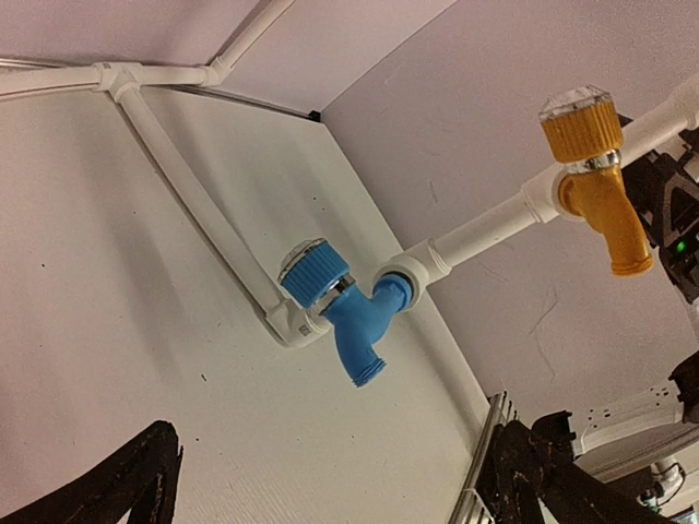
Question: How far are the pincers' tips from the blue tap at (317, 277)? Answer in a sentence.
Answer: The blue tap at (317, 277) lies roughly 4.7 in from the fingertips.

